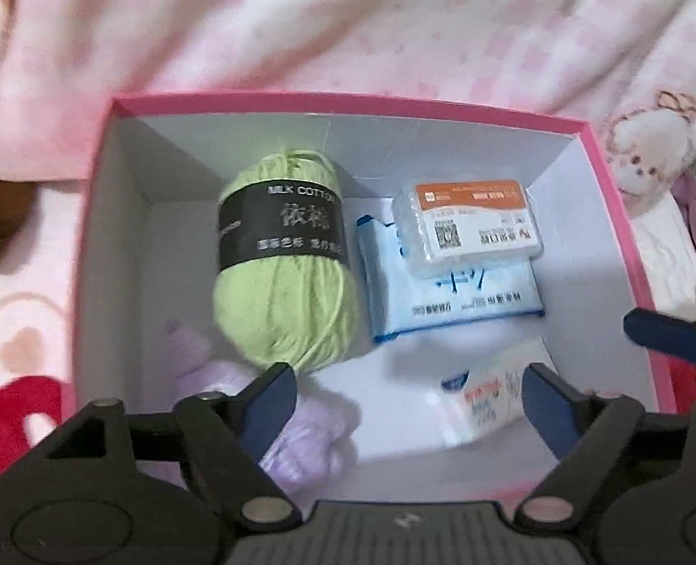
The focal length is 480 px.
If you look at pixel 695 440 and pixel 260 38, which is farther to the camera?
pixel 260 38

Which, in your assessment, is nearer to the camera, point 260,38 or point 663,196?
point 260,38

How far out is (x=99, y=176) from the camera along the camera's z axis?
207mm

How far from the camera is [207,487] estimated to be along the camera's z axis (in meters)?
0.071

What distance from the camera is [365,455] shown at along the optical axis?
0.282 m

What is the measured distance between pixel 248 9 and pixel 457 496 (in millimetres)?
312

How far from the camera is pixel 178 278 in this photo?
298 mm

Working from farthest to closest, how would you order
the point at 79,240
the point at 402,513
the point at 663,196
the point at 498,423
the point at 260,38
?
the point at 663,196 → the point at 498,423 → the point at 260,38 → the point at 79,240 → the point at 402,513

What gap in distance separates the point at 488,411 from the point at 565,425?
0.637ft

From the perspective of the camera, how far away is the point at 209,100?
0.735 ft

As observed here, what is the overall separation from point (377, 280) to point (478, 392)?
3.82 inches

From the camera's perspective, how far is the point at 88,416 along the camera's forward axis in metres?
0.088

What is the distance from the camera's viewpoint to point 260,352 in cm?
24.4

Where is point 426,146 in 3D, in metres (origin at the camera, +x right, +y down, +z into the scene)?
(0.047, -0.084, 0.282)

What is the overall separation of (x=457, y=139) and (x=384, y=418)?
18.0cm

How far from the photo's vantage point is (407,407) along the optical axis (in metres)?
0.298

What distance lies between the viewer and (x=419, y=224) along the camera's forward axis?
28.7 cm

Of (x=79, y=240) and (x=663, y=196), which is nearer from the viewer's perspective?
(x=79, y=240)

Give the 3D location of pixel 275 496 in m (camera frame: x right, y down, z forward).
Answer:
(-0.012, 0.033, 0.069)

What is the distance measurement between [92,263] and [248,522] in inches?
6.94

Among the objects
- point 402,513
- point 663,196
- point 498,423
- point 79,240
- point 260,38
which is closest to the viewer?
point 402,513

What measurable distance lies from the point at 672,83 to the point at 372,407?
1.042 feet

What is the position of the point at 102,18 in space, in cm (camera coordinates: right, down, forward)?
(-12.8, -12.9, 18.9)
